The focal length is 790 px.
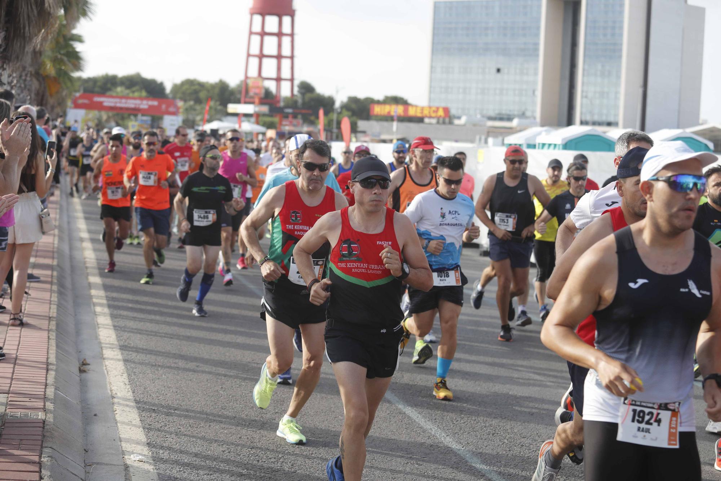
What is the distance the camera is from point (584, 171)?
9.17 metres

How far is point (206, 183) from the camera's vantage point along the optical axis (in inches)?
385

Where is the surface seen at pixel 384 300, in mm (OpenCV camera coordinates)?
(135, 333, 4363)

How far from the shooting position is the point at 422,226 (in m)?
6.94

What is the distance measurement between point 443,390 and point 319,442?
1523 millimetres

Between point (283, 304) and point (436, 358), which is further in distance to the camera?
point (436, 358)

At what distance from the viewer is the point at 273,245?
570cm

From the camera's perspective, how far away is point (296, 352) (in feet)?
26.8

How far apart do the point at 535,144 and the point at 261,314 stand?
32732mm

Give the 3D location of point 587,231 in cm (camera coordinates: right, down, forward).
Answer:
(111, -4, 385)

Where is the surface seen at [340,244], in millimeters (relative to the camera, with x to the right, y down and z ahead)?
(-110, 20, 4414)

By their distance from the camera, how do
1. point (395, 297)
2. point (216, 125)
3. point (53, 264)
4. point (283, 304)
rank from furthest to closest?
point (216, 125), point (53, 264), point (283, 304), point (395, 297)

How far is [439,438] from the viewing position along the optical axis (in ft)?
18.2

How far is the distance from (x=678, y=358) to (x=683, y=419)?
0.76ft

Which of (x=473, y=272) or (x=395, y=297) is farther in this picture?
(x=473, y=272)

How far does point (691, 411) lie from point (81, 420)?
4133 millimetres

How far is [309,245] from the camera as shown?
4648 millimetres

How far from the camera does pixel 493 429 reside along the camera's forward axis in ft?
19.1

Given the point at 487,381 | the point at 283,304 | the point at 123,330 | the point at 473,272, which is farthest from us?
the point at 473,272

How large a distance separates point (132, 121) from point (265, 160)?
55212mm

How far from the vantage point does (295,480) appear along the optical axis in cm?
464

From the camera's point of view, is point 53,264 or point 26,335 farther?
point 53,264

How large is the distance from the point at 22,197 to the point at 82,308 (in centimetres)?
266
